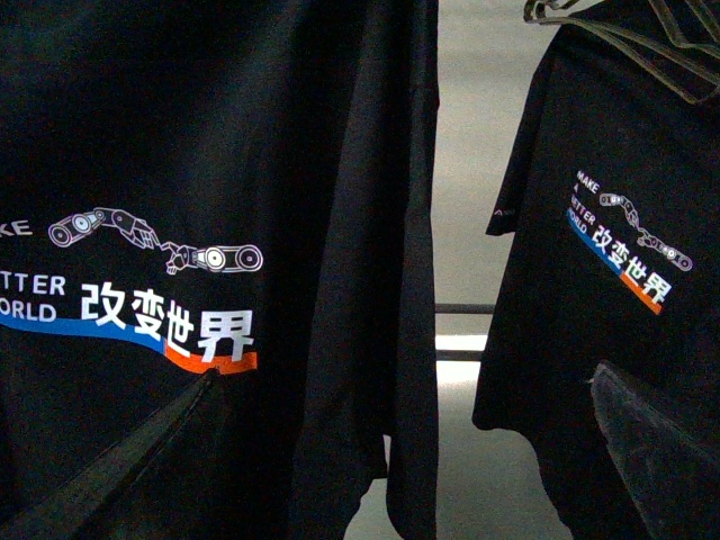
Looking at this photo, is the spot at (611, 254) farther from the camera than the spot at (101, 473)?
yes
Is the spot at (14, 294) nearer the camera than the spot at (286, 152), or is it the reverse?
the spot at (286, 152)
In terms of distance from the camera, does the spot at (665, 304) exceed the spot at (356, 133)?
yes
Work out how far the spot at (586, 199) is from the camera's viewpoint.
0.61 m
